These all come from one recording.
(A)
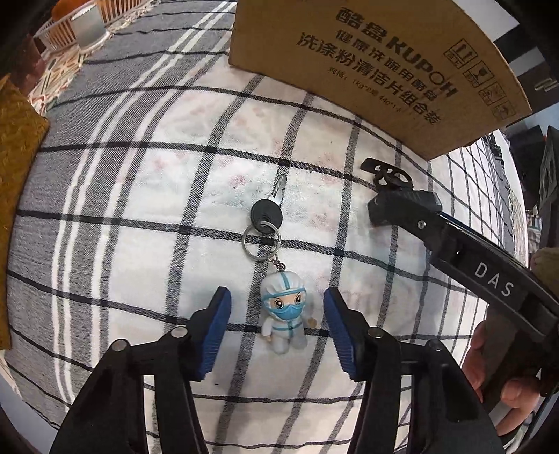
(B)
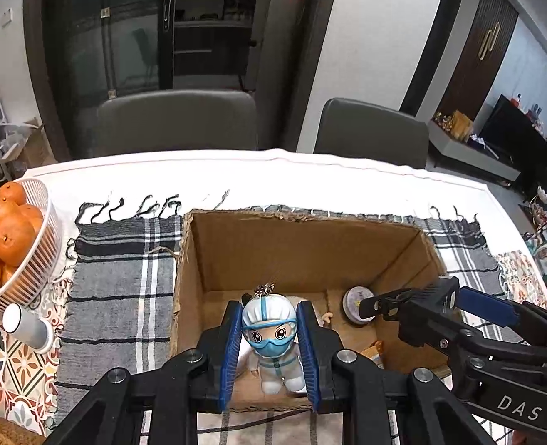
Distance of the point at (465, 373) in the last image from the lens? 61 mm
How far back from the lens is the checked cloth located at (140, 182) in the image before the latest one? 120 mm
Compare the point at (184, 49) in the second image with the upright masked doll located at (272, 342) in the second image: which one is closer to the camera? the upright masked doll located at (272, 342) in the second image
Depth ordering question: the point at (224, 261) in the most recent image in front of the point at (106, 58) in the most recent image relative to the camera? yep
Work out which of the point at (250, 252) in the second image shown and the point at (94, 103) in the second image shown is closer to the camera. the point at (250, 252) in the second image shown
